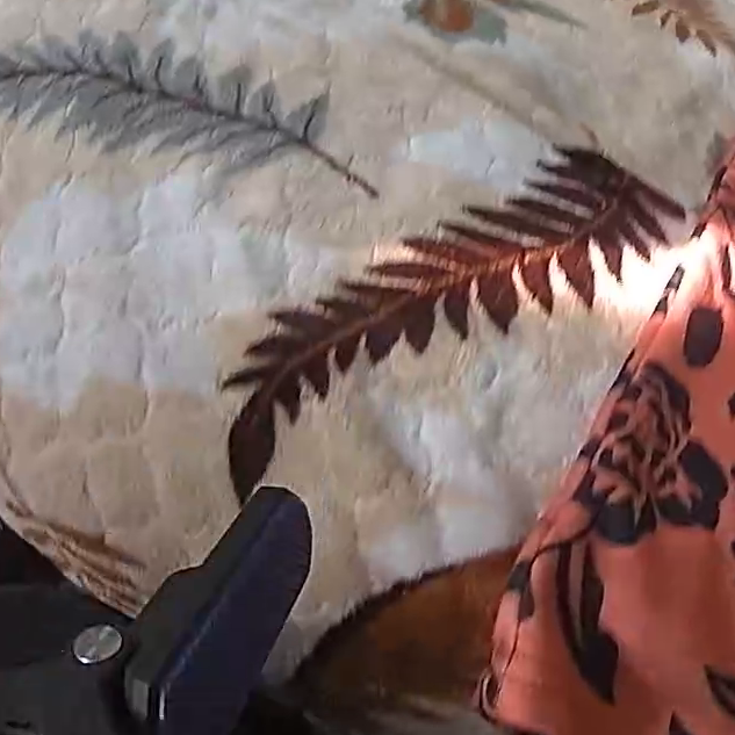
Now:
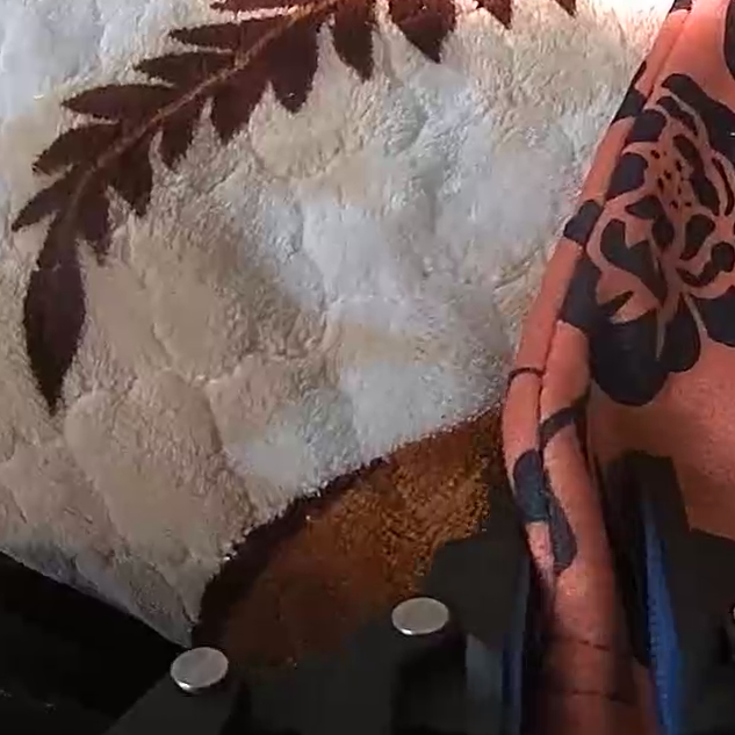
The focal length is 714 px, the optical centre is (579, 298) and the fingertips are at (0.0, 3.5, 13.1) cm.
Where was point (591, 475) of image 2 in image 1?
[560, 583]
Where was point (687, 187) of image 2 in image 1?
[654, 429]
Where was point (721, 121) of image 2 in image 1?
[676, 391]
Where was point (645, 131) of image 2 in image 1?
[630, 394]
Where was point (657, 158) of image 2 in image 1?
[637, 411]
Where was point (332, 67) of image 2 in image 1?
[443, 329]
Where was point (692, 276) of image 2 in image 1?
[653, 481]
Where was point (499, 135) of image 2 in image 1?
[540, 388]
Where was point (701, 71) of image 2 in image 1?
[667, 359]
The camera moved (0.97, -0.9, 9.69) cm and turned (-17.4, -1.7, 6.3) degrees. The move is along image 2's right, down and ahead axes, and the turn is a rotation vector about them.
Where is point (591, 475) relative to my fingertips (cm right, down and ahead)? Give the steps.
In image 1: (560, 583)
Lens distortion: too large to triangulate
Estimated depth: about 10.9 cm
Right of the camera = (x - centre x) * depth / focal length = (591 - 579) * 10.9 / 714 = 0.2 cm
Down from the camera = (y - centre y) * depth / focal length = (475 - 298) * 10.9 / 714 = 2.7 cm
Offset = (right, down, depth) - fingertips = (0.2, 2.7, 10.9) - (0.0, 3.5, 13.1) = (0.2, -0.8, -2.2) cm
Between the fingers? maybe
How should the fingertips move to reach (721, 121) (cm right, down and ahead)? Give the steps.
In image 1: (676, 391)
Lens distortion: too large to triangulate
Estimated depth: about 15.1 cm
Right of the camera: about 3.1 cm
Down from the camera: about -3.9 cm
Offset = (right, down, depth) - fingertips = (3.1, -3.9, 15.1) - (0.0, 3.5, 13.1) = (3.1, -7.4, 2.0) cm
Between the fingers? no
